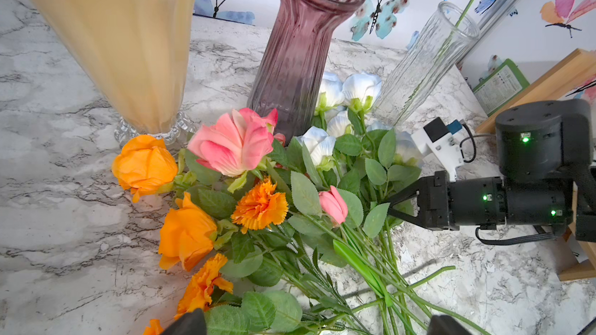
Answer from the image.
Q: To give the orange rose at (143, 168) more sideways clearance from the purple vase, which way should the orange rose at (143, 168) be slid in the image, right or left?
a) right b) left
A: b
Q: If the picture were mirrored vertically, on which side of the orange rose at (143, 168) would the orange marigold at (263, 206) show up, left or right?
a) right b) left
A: a
